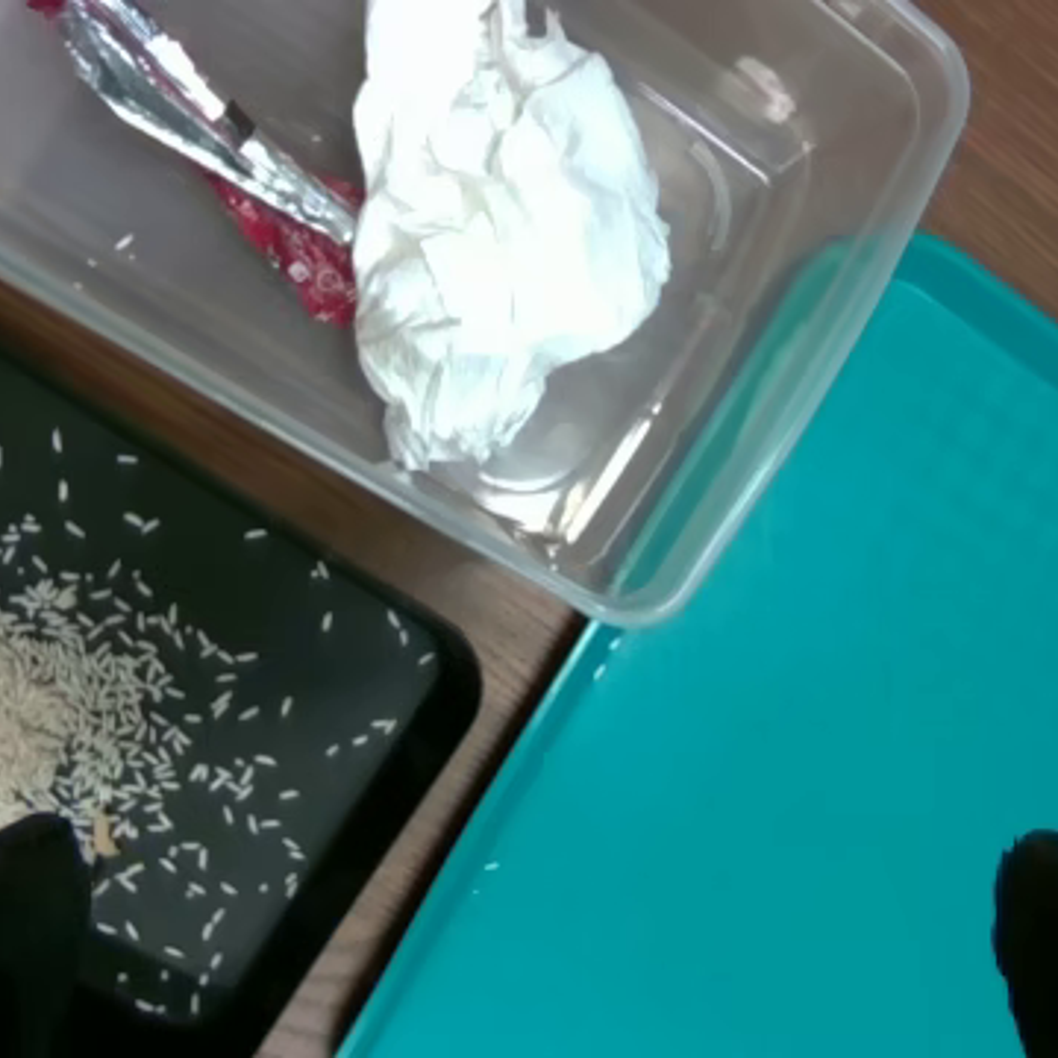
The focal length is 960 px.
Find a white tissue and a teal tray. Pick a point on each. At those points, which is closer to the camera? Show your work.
White tissue: pixel (515, 233), depth: about 29.3 cm
Teal tray: pixel (1018, 636), depth: about 39.0 cm
Compare the depths: 29.3 < 39.0
Closer: white tissue
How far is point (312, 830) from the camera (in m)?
0.340
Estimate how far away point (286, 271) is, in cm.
31.2
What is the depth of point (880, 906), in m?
0.385
